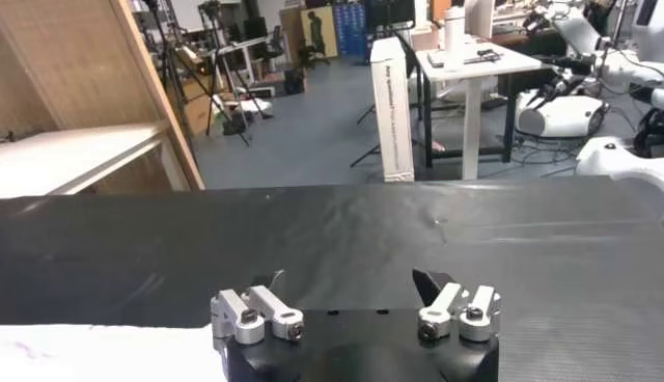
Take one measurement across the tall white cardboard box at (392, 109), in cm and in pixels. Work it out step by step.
Physical span ≈ 11.1 cm
Edge pixels: (376, 111), (408, 108)
Span in the image = sqrt((408 - 376)^2 + (111 - 108)^2) = 32 px
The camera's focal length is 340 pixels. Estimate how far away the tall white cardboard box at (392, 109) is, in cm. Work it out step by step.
Distance from the camera = focal length * physical span / span in the image = 340 * 11.1 / 32 = 117.9 cm
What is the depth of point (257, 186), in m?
2.549
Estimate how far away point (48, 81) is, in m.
1.496
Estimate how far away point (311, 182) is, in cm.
245.1
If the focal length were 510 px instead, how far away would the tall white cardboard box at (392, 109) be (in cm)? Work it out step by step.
Distance from the camera = focal length * physical span / span in the image = 510 * 11.1 / 32 = 176.9 cm
